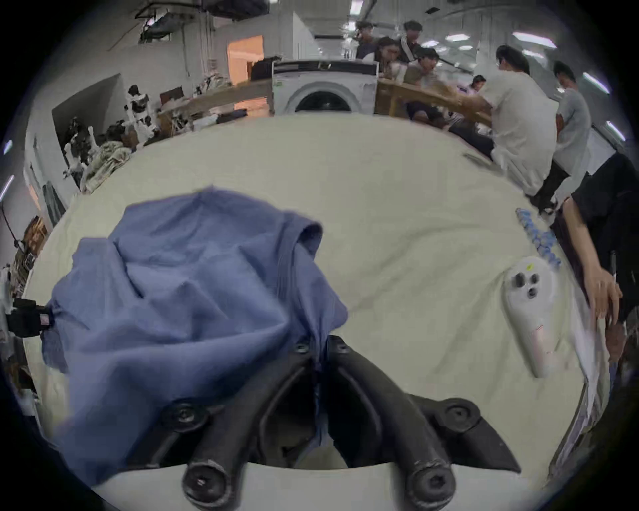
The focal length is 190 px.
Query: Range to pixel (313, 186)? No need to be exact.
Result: About 23 centimeters.
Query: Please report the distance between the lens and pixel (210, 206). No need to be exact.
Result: About 18 centimeters.
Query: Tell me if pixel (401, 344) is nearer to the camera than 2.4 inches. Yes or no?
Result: No.
